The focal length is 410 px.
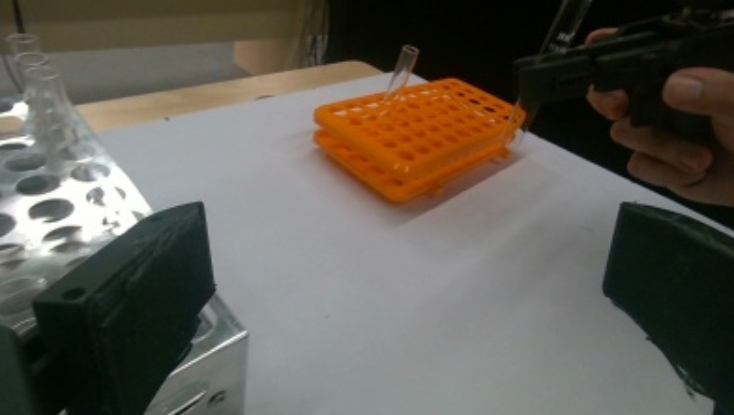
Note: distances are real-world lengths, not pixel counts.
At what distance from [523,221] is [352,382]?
0.797ft

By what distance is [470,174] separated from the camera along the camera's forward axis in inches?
17.55

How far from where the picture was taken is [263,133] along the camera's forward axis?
43.0 centimetres

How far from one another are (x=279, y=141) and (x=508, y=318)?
0.277 meters

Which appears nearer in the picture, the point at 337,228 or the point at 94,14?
the point at 337,228

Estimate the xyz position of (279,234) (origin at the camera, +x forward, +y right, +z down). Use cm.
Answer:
(31.6, -6.8, 2.1)

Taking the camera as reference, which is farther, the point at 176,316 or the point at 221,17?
the point at 221,17

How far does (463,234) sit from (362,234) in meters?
0.093

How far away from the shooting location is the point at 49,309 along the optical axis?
5.4cm

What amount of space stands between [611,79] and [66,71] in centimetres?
234.3

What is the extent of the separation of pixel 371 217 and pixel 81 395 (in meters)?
0.300

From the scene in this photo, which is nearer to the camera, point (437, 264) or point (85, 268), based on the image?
point (85, 268)

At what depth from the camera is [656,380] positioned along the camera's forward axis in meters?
0.272

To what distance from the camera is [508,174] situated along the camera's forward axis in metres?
0.462

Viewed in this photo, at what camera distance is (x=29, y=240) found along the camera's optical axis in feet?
0.578

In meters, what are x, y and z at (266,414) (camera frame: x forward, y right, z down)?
(0.209, -0.052, 0.107)

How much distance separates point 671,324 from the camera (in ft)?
0.252

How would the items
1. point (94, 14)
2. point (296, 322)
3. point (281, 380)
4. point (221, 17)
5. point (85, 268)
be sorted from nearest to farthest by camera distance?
point (85, 268)
point (281, 380)
point (296, 322)
point (94, 14)
point (221, 17)

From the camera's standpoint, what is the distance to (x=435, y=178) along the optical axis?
38.0 cm

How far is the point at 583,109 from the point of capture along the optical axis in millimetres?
1032

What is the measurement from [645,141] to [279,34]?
179.7 centimetres

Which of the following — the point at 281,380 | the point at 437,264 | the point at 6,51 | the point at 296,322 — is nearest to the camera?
the point at 281,380

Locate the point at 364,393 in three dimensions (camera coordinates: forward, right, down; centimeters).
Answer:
(22.8, -0.2, 10.5)
